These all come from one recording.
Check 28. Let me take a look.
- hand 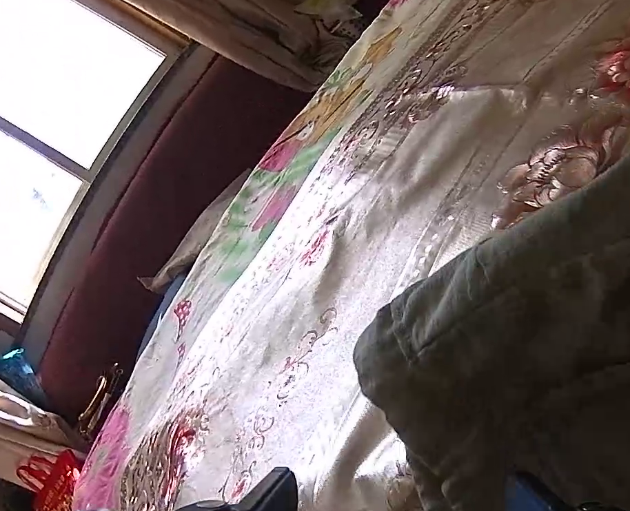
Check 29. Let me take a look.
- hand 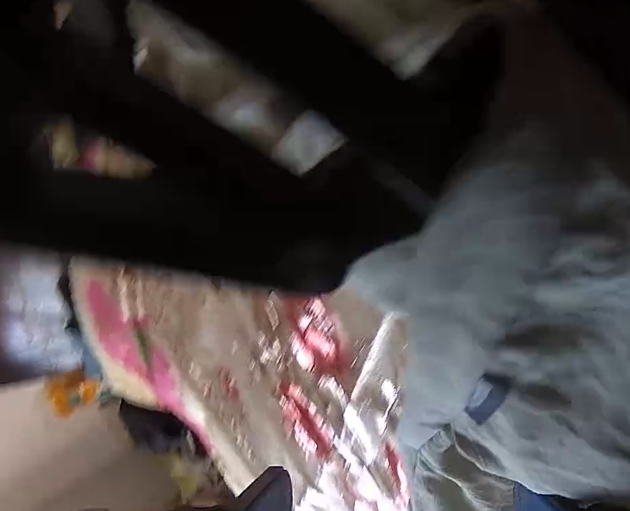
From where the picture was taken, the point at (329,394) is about 35.3 centimetres away.
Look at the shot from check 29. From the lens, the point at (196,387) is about 88.9 centimetres away.
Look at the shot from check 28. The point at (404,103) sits 56.5 centimetres from the camera.
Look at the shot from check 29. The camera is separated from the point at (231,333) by 53.3 centimetres.
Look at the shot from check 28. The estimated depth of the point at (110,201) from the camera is 204.3 centimetres.
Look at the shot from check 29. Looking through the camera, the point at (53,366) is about 155.6 centimetres away.
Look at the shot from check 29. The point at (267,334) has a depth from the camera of 43.4 centimetres.
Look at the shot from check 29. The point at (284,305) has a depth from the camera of 36.4 centimetres.
